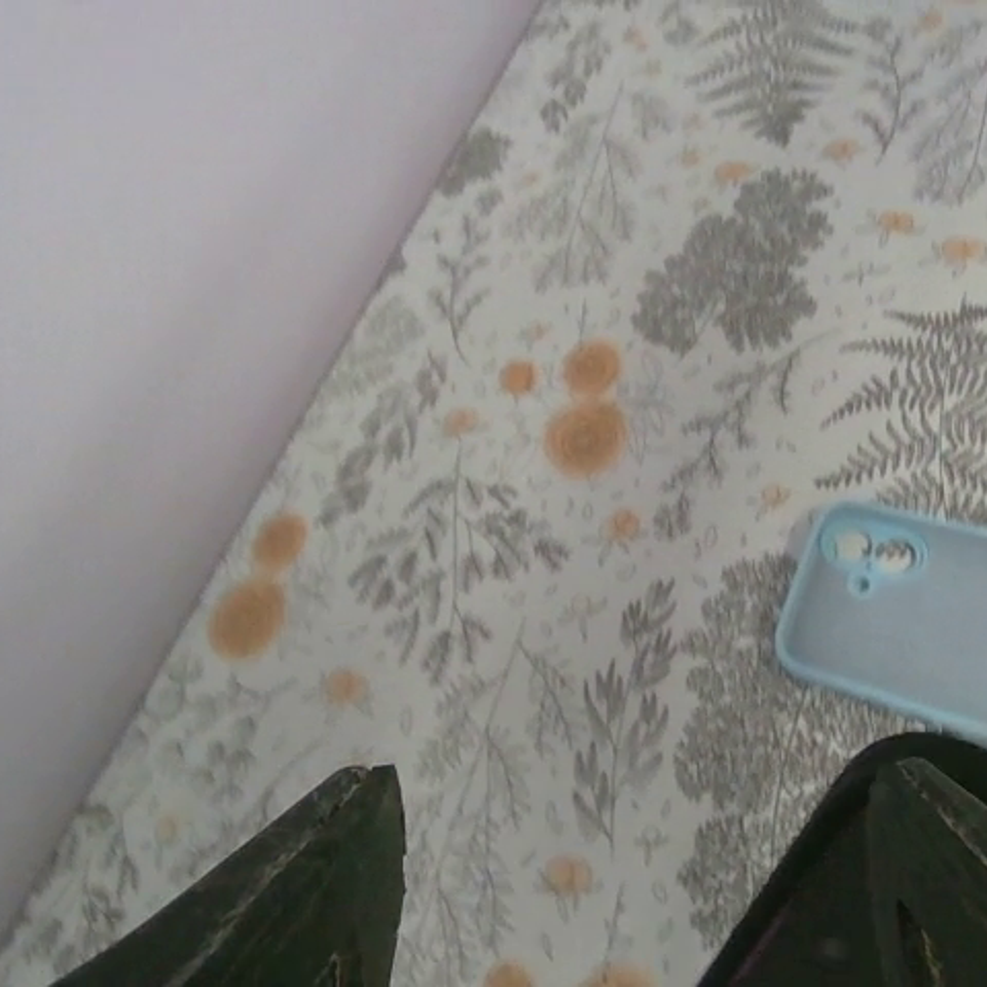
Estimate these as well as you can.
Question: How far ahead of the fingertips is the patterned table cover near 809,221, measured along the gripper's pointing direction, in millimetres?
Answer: 400 mm from the fingertips.

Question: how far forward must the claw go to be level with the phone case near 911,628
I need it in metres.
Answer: Roughly 0.216 m ahead of the tips.

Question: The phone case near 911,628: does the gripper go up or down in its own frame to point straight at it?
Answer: It's down in the gripper's frame.

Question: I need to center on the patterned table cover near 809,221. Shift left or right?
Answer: Right, judging by the image.

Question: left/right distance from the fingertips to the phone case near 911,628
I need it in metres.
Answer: 0.108 m to the right, roughly.

